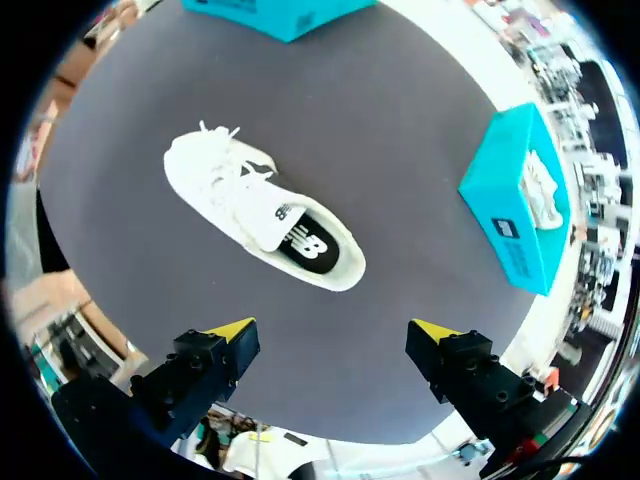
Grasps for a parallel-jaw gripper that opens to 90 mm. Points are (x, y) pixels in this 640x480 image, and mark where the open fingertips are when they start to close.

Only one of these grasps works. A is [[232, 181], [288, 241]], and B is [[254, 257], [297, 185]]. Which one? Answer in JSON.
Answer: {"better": "B", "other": "slips"}

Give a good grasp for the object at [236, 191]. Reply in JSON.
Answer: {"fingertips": [[240, 247], [281, 174]]}

